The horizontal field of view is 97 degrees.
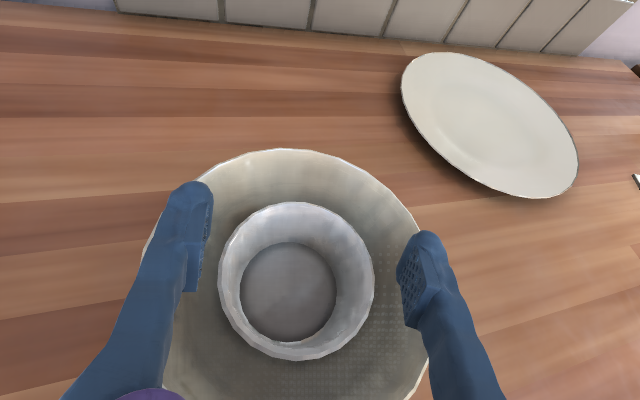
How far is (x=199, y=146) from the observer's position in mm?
249

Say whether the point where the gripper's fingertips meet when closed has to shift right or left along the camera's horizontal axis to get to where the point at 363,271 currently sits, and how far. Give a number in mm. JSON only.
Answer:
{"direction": "right", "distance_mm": 29}

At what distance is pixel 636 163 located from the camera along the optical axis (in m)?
0.40

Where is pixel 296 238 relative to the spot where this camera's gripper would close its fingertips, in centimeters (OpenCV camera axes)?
(-1.2, 1.1, 6.3)

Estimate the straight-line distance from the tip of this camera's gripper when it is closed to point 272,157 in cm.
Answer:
6.1

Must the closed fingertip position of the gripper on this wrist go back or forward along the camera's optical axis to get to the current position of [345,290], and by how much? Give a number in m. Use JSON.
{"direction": "forward", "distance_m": 0.045}

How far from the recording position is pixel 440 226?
0.27m

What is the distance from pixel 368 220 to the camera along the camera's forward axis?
193mm

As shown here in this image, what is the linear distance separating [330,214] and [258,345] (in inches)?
3.11

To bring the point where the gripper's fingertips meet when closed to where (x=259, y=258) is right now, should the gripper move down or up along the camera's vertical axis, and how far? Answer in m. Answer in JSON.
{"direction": "down", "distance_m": 0.023}

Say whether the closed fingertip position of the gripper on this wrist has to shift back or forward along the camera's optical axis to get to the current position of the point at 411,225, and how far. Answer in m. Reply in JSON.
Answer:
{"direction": "forward", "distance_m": 0.033}

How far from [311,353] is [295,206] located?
0.08 metres

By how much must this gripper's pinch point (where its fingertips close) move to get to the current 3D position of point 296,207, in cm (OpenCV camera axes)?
(-1.0, -1.1, 3.4)

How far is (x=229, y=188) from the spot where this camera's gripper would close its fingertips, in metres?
0.07

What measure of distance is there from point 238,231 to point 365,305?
0.256ft

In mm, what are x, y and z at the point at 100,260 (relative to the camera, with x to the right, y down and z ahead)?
(-145, 40, 188)

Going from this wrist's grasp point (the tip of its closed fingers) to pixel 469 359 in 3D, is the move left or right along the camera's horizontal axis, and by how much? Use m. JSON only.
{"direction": "right", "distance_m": 0.045}

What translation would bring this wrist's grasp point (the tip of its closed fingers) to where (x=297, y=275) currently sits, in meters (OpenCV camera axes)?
(-0.011, 0.035, 0.056)

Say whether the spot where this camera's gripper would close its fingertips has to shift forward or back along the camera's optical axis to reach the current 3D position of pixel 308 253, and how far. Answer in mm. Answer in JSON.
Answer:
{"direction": "forward", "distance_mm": 65}

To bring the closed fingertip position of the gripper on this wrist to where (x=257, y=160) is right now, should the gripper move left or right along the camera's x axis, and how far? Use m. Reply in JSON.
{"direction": "left", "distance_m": 0.033}
